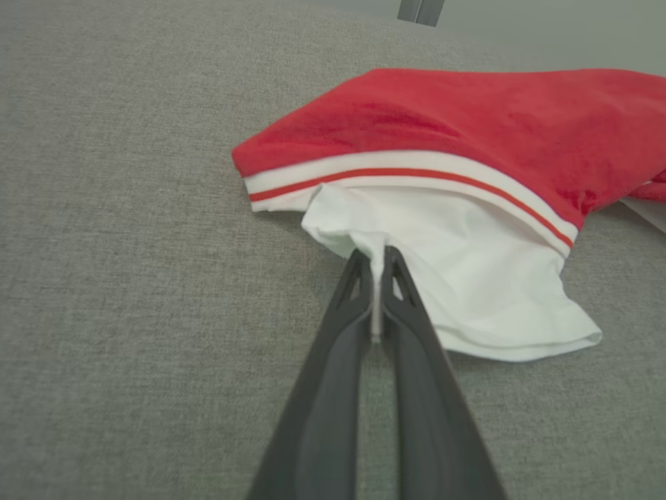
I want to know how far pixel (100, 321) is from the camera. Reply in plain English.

I'd estimate 12.6cm.

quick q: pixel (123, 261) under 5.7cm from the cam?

No

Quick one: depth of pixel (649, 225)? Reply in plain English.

18.1cm, roughly.

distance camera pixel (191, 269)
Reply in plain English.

That's 13.9cm.

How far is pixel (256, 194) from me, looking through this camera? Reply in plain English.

Roughly 14.5cm from the viewpoint.

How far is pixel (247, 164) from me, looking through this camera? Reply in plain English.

The depth is 14.2cm.

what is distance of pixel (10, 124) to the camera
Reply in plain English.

Pixel (10, 124) sits about 16.7cm away.

